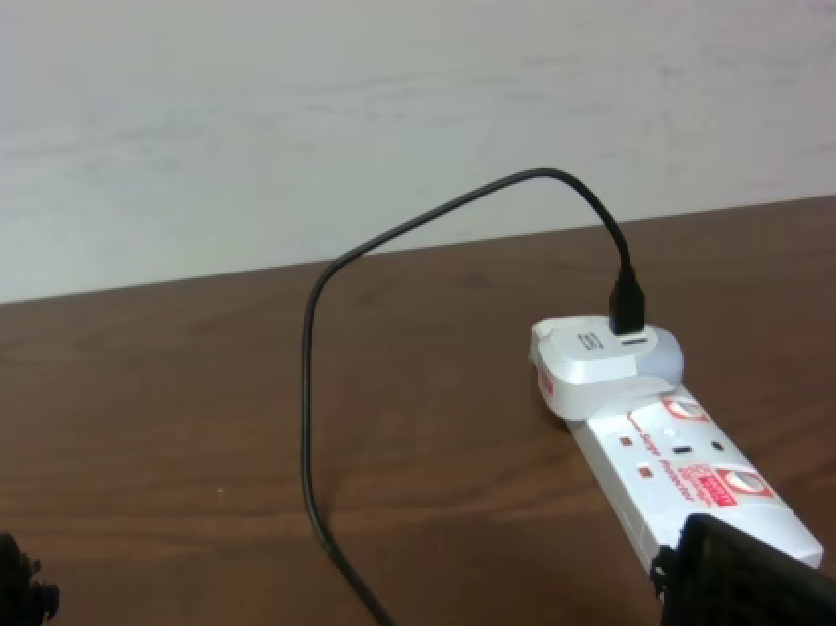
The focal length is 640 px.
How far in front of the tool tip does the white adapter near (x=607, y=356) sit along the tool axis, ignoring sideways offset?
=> 0.221 m
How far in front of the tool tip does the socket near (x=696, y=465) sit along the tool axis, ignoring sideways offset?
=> 0.171 m
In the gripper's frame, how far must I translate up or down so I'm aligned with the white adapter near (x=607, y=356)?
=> 0.064 m down
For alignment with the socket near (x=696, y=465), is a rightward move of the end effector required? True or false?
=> true
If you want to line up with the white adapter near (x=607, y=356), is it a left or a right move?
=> right
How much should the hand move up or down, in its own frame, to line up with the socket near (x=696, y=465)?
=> 0.095 m down
